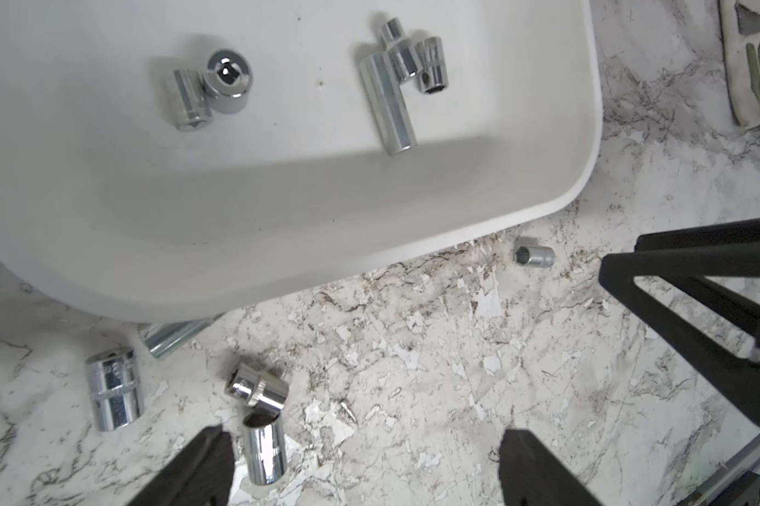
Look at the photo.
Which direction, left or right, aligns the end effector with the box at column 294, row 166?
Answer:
left
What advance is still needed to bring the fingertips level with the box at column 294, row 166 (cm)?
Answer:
11.6
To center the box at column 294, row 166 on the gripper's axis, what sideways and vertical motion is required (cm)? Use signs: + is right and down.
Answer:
(-3.4, -3.5)
